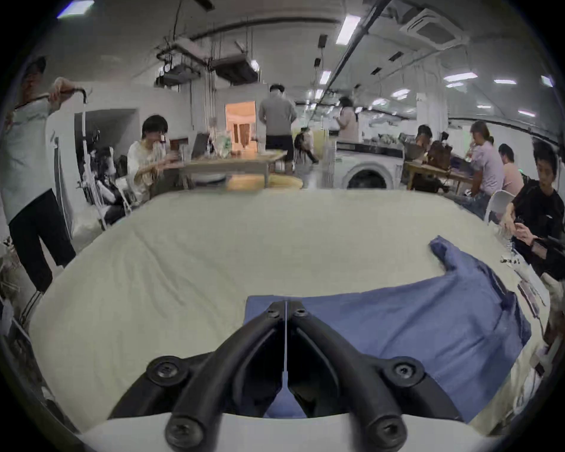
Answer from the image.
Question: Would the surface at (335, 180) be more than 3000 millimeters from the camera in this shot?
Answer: Nope

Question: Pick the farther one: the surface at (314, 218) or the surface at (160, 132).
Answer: The surface at (160, 132)

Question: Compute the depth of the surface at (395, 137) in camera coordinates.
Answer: 1211 millimeters

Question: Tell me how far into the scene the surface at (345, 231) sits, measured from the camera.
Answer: 487 millimeters

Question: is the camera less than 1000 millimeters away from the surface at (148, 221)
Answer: Yep

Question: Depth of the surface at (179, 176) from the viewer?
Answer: 1279 millimeters

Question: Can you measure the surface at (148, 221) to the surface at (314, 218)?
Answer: 667 millimeters

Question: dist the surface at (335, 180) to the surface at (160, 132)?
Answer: 1420 millimeters

